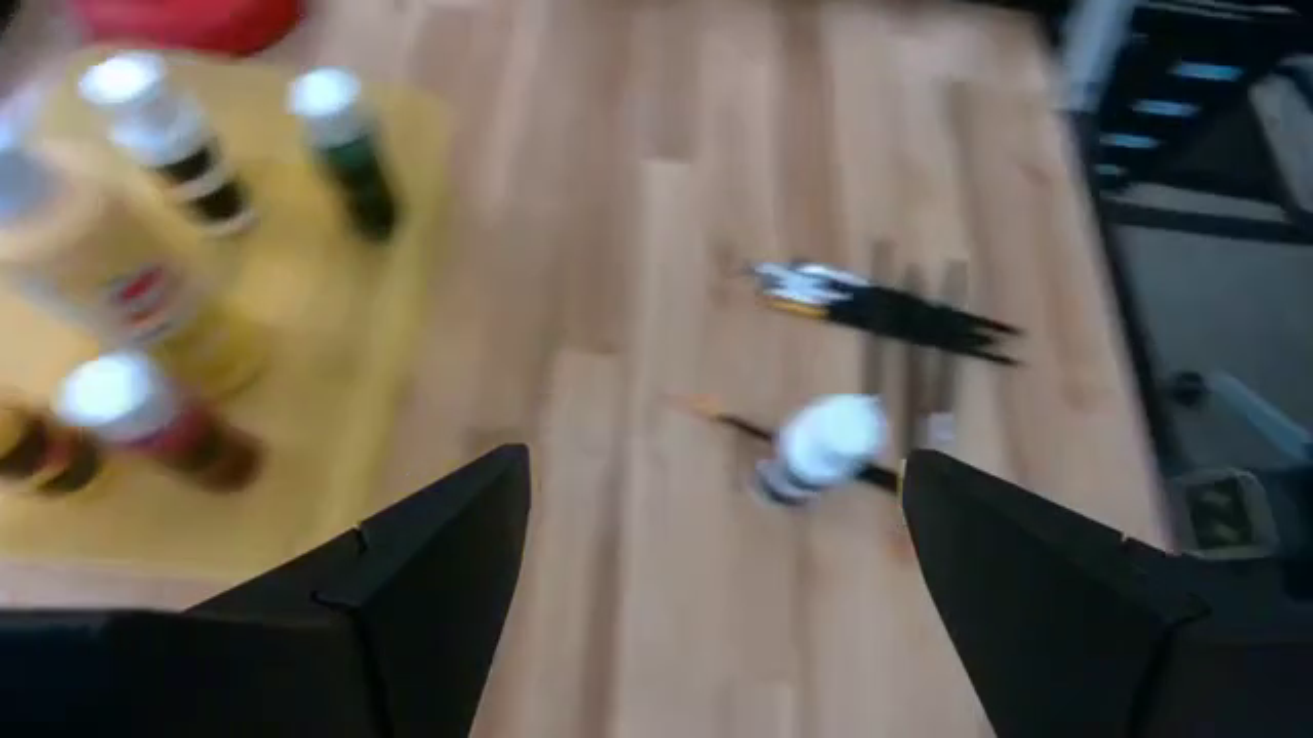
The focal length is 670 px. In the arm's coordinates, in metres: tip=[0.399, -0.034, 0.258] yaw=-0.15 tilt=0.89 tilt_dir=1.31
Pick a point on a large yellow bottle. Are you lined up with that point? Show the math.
Large yellow bottle: at (89, 263)
Where the gripper would land if lowered vertically: (616, 668)
Gap right in the picture ≈ -0.200 m
Gap up in the picture ≈ 0.110 m
Picture right, in the arm's axes = (cos(yaw), sin(yaw)) = (cos(-0.15), sin(-0.15)) = (0.989, -0.149)
Picture up, in the arm's axes = (-sin(yaw), cos(yaw)) = (0.149, 0.989)
Move = gap right × picture right + gap up × picture up = -0.200 × (0.989, -0.149) + 0.110 × (0.149, 0.989) = (-0.181, 0.139) m
Goal = tip + move = (0.399, -0.034) + (-0.181, 0.139) = (0.218, 0.105) m
Distance to move = √((-0.181)² + 0.139²) = 0.228 m
Lined up (within 0.02 m)? 0.228 ≥ 0.02, so no
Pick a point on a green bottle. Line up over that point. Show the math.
Green bottle: at (325, 89)
Where the gripper would land if lowered vertically: (616, 668)
Gap right in the picture ≈ -0.150 m
Gap up in the picture ≈ 0.223 m
Picture right, in the arm's axes = (cos(yaw), sin(yaw)) = (cos(-0.15), sin(-0.15)) = (0.989, -0.149)
Picture up, in the arm's axes = (-sin(yaw), cos(yaw)) = (0.149, 0.989)
Move = gap right × picture right + gap up × picture up = -0.150 × (0.989, -0.149) + 0.223 × (0.149, 0.989) = (-0.115, 0.243) m
Goal = tip + move = (0.399, -0.034) + (-0.115, 0.243) = (0.284, 0.209) m
Distance to move = √((-0.115)² + 0.243²) = 0.269 m
Lined up to begin with (within 0.02 m)? 0.269 ≥ 0.02, so no
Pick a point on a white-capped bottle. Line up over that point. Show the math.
White-capped bottle: at (161, 132)
Where the gripper would land if lowered vertically: (616, 668)
Gap right in the picture ≈ -0.227 m
Gap up in the picture ≈ 0.210 m
Picture right, in the arm's axes = (cos(yaw), sin(yaw)) = (cos(-0.15), sin(-0.15)) = (0.989, -0.149)
Picture up, in the arm's axes = (-sin(yaw), cos(yaw)) = (0.149, 0.989)
Move = gap right × picture right + gap up × picture up = -0.227 × (0.989, -0.149) + 0.210 × (0.149, 0.989) = (-0.193, 0.242) m
Goal = tip + move = (0.399, -0.034) + (-0.193, 0.242) = (0.206, 0.208) m
Distance to move = √((-0.193)² + 0.242²) = 0.310 m
Lined up to begin with (within 0.02 m)? 0.310 ≥ 0.02, so no
